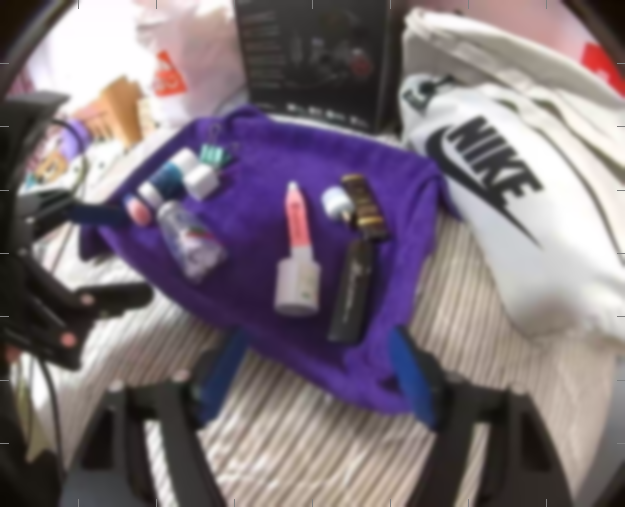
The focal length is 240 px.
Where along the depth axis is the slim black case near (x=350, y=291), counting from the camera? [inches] ~6.3 inches.
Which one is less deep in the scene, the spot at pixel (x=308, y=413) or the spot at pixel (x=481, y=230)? The spot at pixel (x=308, y=413).
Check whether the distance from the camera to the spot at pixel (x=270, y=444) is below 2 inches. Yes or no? No.
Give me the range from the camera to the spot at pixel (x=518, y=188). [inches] ~4.6 inches.
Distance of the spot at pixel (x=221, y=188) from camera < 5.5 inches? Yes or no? No.
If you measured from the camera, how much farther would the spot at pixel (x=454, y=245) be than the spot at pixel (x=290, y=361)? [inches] ~3.0 inches.
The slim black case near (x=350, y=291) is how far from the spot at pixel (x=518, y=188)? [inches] ~5.7 inches.
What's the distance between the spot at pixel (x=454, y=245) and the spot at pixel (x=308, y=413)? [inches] ~7.3 inches.
